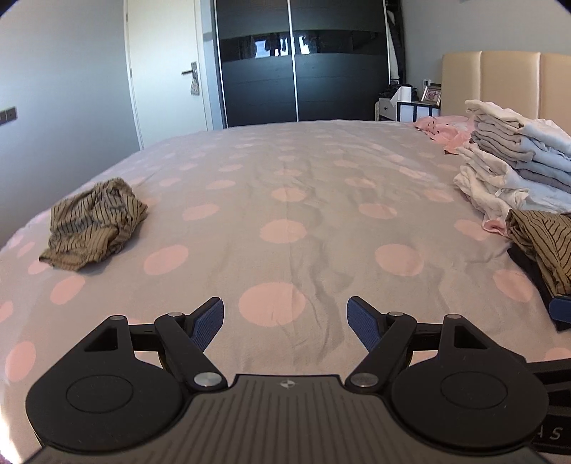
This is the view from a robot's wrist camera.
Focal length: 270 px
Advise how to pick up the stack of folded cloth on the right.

Support it from underneath, keeping it level.

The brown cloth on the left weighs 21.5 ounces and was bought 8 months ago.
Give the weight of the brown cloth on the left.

The brown cloth on the left weighs 21.5 ounces.

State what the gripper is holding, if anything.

Nothing; it's empty.

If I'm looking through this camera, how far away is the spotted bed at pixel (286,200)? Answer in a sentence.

The spotted bed at pixel (286,200) lies at roughly 0.526 m from the camera.

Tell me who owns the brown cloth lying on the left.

Can't tell from the photo.

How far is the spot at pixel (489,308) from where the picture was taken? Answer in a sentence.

From where the picture was taken, the spot at pixel (489,308) is about 0.241 m away.

